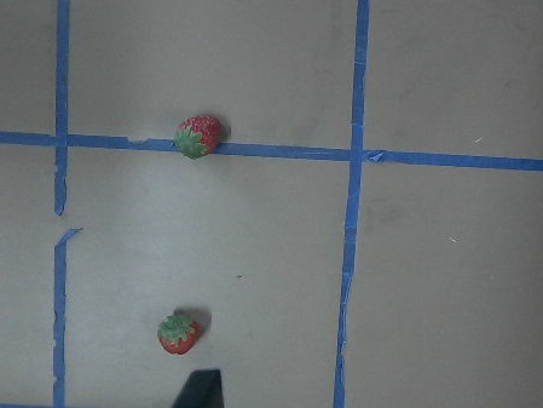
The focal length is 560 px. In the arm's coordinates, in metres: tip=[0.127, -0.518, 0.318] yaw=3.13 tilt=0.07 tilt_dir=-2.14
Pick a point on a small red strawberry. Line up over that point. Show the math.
Small red strawberry: pixel (196, 138)
Spot straight below the gripper: (351, 230)
Gap right in the image ≈ -0.120 m
Gap up in the image ≈ 0.079 m
Image right, in the arm's axes = (cos(yaw), sin(yaw)) = (cos(3.13), sin(3.13)) = (-1.000, 0.012)
Image up, in the arm's axes = (-sin(yaw), cos(yaw)) = (-0.012, -1.000)
Move = gap right × image right + gap up × image up = -0.120 × (-1.000, 0.012) + 0.079 × (-0.012, -1.000) = (0.119, -0.080) m
Goal = tip + move = (0.127, -0.518) + (0.119, -0.080) = (0.246, -0.598) m
Length of the move = √(0.119² + (-0.080)²) = 0.143 m
Lined up before moving (within 0.02 m)? 0.143 ≥ 0.02, so no
